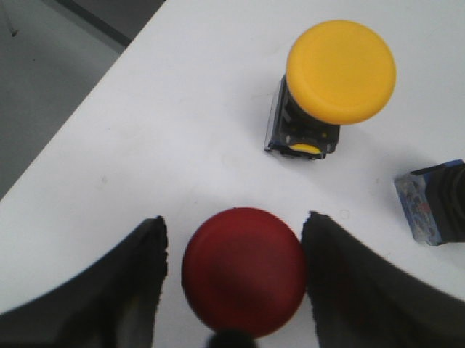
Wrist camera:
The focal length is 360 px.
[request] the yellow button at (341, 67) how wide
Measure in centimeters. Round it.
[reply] around 4 centimeters
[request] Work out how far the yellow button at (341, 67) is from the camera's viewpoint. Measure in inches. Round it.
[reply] around 5 inches
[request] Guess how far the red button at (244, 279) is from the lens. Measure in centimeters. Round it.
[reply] around 11 centimeters
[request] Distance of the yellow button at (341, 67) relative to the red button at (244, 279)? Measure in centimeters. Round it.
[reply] around 8 centimeters
